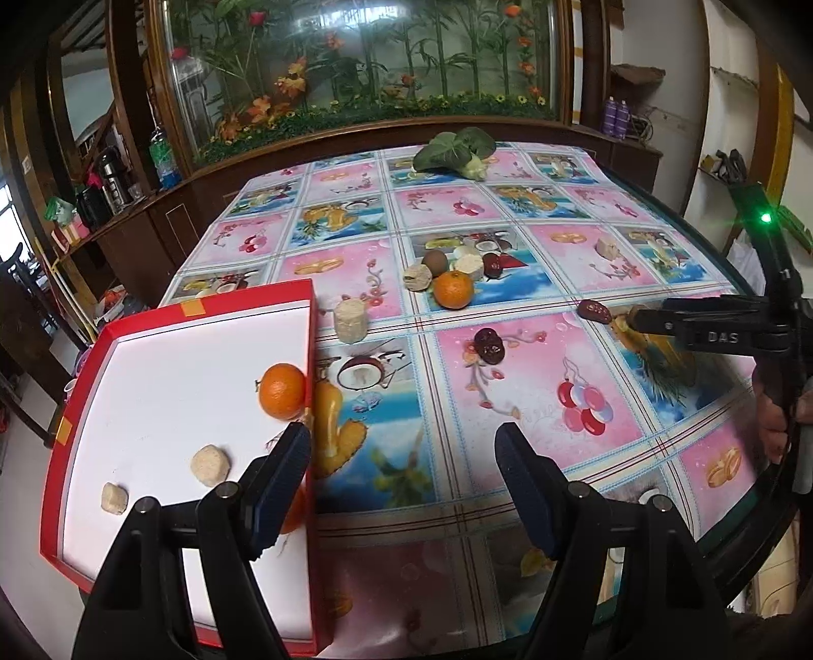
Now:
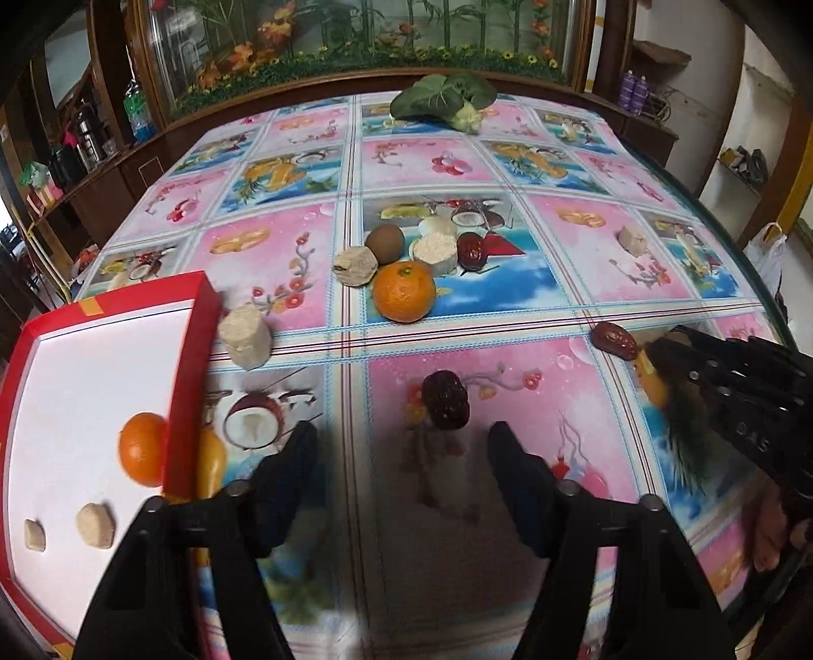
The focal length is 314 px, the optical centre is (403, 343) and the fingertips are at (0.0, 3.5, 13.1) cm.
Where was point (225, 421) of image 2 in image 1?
[338, 375]
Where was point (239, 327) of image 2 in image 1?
[349, 310]
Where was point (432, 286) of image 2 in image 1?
[471, 286]
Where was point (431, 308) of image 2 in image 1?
[470, 301]
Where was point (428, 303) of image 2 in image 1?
[469, 297]
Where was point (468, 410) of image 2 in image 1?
[504, 350]
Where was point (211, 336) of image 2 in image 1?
[315, 326]
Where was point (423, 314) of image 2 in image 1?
[466, 303]
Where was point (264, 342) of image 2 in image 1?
[365, 323]
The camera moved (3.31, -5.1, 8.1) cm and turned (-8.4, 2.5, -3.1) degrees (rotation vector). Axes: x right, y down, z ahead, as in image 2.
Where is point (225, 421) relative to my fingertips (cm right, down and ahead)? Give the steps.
In image 1: (338, 375)
Lens distortion: too large to triangulate
Depth ≈ 13.5 cm
Right of the camera ≈ -8.9 cm
Down from the camera ≈ 3.9 cm
From the fingertips = (right, down, depth) - fingertips = (-8.9, 3.9, 13.5) - (0.0, 3.5, 13.1) = (-8.9, 0.4, 0.4) cm
Would closing now pinch that exact spot? no
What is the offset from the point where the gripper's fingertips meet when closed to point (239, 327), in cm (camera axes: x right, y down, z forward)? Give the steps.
In image 1: (349, 310)
Lens distortion: too large to triangulate
Depth ≈ 13.7 cm
Right of the camera ≈ -7.9 cm
Down from the camera ≈ -0.8 cm
From the fingertips = (right, down, depth) - fingertips = (-7.9, -0.8, 13.7) - (0.0, 3.5, 13.1) = (-7.9, -4.3, 0.6) cm
Would closing now pinch that exact spot? no
